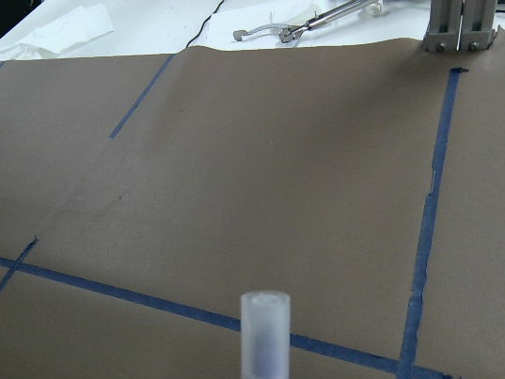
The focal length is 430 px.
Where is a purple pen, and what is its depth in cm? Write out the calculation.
Position in the image: (265, 309)
Edges: (242, 371), (288, 371)
Size in pixels = 288 − 242 = 46 px
Real size ≈ 1.4 cm
Depth = focal length × real size ÷ size in pixels = 430 × 1.4 ÷ 46 = 13.1 cm
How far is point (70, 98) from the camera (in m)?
0.688
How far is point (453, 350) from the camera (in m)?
0.299
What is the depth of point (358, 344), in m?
0.320
